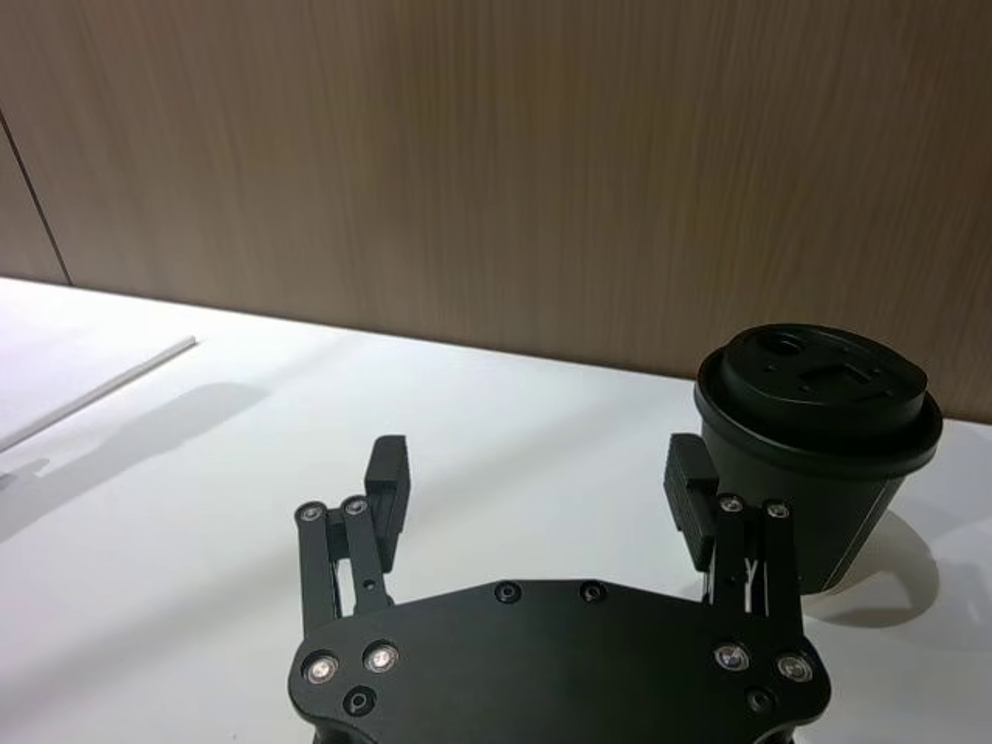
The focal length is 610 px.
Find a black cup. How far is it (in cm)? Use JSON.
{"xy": [817, 417], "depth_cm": 21.0}
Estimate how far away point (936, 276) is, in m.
0.344
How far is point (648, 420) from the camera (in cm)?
39.3
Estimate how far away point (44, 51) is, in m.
0.457
